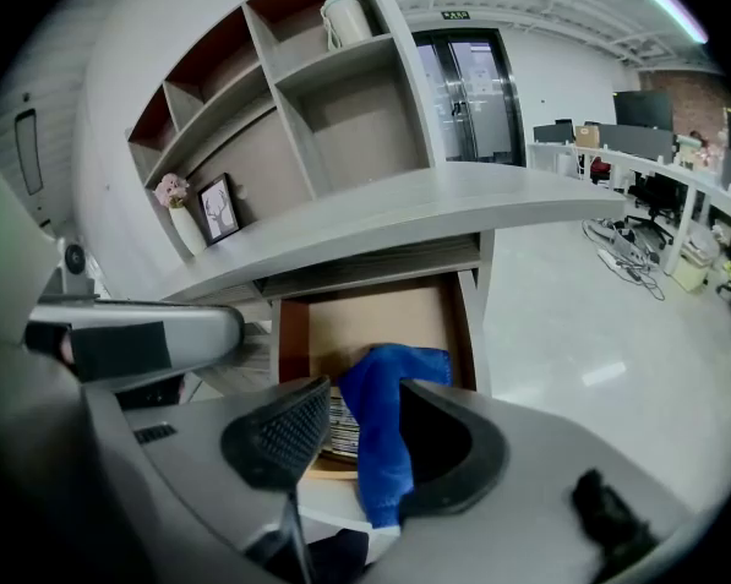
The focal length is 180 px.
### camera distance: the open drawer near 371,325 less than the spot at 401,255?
no

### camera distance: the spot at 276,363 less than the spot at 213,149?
yes

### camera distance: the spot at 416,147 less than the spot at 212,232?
yes

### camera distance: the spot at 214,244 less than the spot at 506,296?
yes

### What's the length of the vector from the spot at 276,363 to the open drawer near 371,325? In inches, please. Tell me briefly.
~4.2 in

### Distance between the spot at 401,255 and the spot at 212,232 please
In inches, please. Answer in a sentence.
The distance is about 27.9 in.

